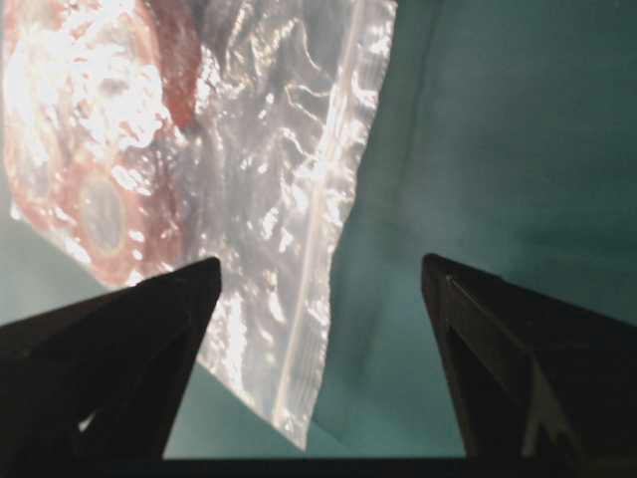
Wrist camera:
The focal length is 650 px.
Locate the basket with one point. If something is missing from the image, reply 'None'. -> None
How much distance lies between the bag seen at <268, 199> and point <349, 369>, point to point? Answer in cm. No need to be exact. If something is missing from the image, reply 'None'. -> About 6 centimetres
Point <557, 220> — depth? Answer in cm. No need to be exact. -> About 15 centimetres
